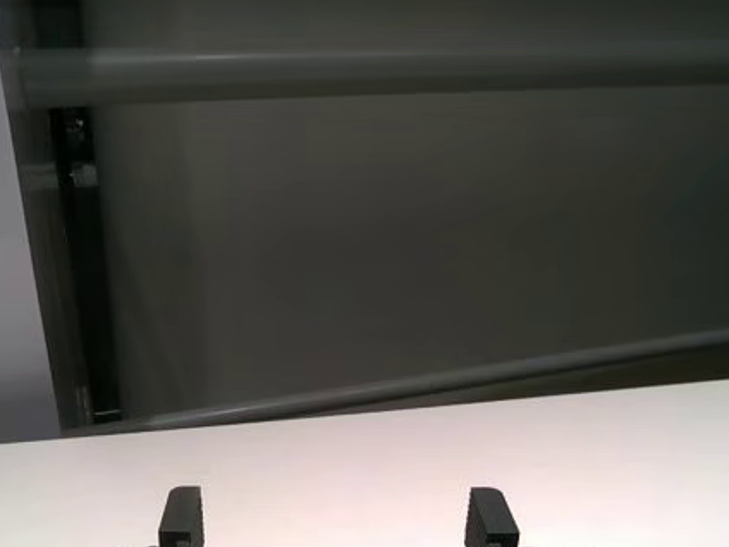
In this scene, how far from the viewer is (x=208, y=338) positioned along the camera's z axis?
34.02 inches

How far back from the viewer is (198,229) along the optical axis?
82.4 centimetres

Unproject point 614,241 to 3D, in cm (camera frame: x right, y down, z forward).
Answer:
(37.1, -4.6, 105.1)

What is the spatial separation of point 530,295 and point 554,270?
5.0 centimetres

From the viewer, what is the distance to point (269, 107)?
0.814 meters

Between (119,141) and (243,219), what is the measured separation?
0.172 metres

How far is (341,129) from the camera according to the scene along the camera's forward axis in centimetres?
85.0

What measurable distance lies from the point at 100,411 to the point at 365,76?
0.560 m

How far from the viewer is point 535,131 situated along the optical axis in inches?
37.36

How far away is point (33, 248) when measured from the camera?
453 mm

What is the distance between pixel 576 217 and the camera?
1.012m

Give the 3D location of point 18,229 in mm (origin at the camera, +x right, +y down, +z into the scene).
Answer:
(-229, -30, 428)

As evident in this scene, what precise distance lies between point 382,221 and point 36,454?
0.586m

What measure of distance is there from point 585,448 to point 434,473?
0.326 feet

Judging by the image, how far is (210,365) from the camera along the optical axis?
34.48 inches

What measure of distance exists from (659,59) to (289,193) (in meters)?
0.428

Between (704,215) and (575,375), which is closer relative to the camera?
(575,375)

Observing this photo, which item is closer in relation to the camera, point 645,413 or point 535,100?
point 645,413

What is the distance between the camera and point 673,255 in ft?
3.610

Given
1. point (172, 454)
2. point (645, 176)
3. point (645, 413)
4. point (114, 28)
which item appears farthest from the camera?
point (645, 176)

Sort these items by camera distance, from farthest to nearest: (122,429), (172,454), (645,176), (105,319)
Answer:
1. (645,176)
2. (105,319)
3. (122,429)
4. (172,454)

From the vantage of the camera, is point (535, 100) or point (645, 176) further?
point (645, 176)

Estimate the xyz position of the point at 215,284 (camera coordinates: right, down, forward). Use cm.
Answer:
(-19.0, 1.4, 84.8)
